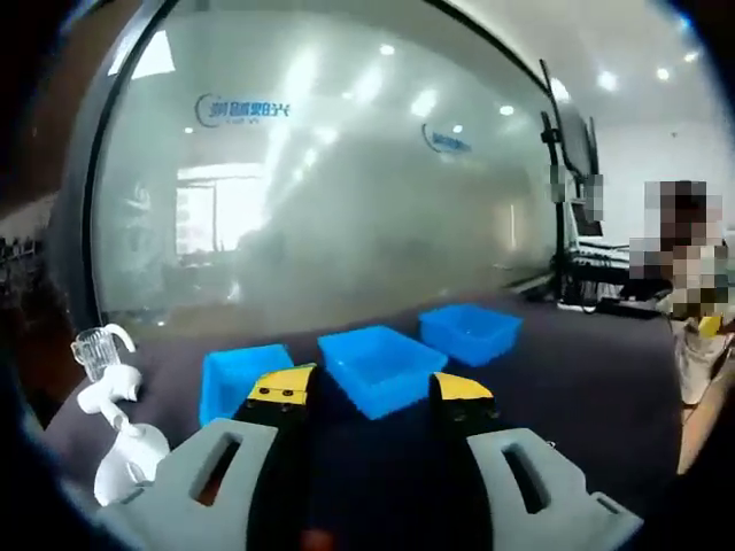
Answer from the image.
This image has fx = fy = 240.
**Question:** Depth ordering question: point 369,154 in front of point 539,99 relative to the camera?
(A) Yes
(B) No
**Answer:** (A) Yes

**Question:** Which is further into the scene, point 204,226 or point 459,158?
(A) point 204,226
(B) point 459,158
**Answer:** (B) point 459,158

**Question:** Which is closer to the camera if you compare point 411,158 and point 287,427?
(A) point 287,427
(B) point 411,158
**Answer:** (A) point 287,427

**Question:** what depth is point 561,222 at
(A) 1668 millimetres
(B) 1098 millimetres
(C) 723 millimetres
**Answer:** (C) 723 millimetres

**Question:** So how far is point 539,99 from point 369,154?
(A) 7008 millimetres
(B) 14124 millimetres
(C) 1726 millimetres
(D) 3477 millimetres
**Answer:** (C) 1726 millimetres

